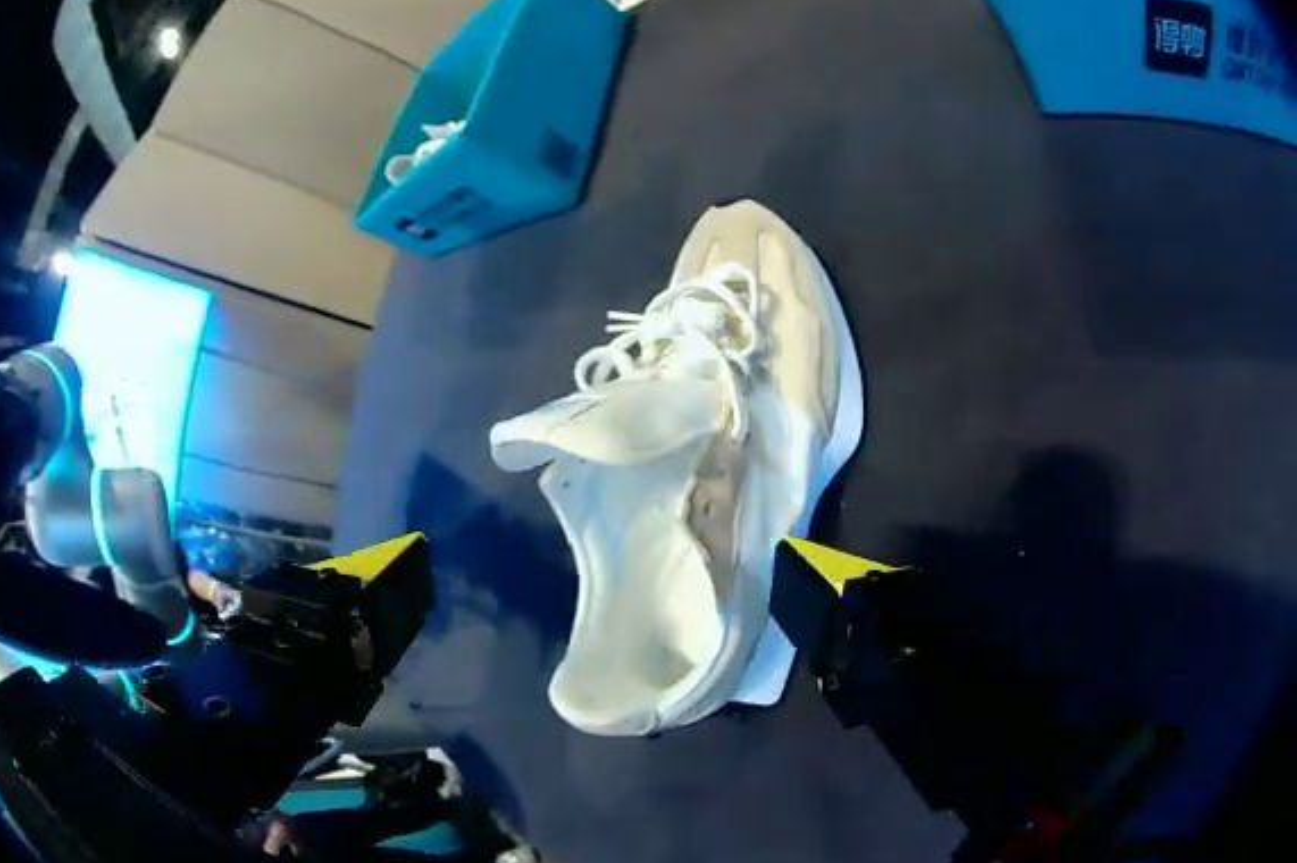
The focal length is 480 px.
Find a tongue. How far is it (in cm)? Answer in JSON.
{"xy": [628, 423], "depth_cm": 14.9}
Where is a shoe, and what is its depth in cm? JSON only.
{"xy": [698, 441], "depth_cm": 16.5}
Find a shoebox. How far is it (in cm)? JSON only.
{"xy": [528, 73], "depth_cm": 39.6}
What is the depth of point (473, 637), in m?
0.417
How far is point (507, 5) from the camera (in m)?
0.483
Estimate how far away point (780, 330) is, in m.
0.211
